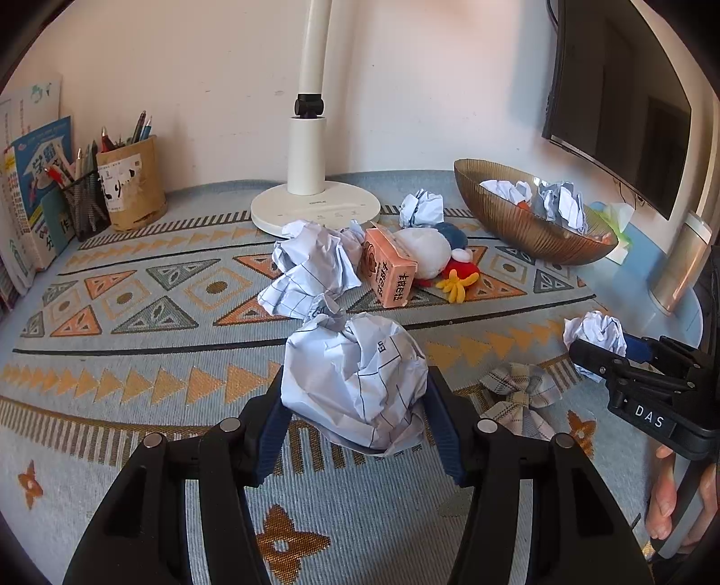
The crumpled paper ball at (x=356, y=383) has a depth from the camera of 8.7 centimetres.
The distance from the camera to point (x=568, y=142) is 29.9 centimetres.
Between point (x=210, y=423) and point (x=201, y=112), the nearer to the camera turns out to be point (x=210, y=423).
